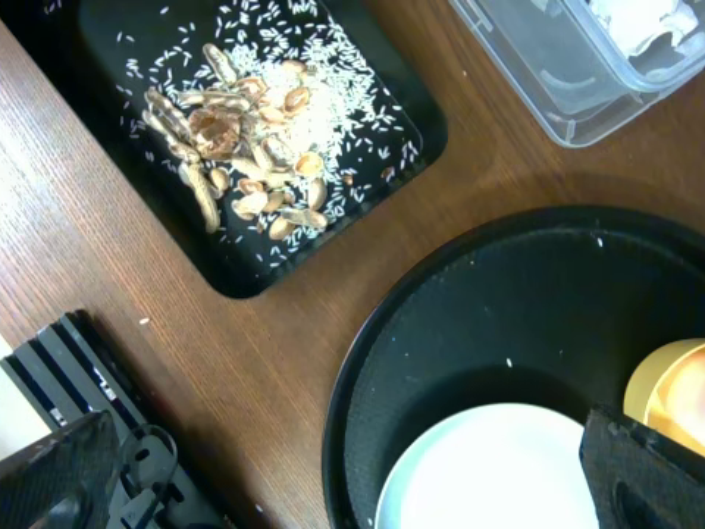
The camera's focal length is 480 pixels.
[request] To line the hand up with the white plate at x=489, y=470, how far left or right, and how far up or down? [centimetres] Answer in JSON. Count right and up as positive.
[reply] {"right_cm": 10.1, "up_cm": -22.3}
[request] How far forward of the tool tip is the white plate, along the tool axis? [centimetres] Answer in JSON.
[reply] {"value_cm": 18.3}
[request] Please say if the shallow black tray at x=564, y=288 is on the left or right of the tool. Answer in JSON.
[reply] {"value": "right"}
[request] If the gripper moves 58 centimeters in the direction it points, is it still short of the shallow black tray at x=564, y=288, or not? Answer in JSON.
[reply] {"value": false}
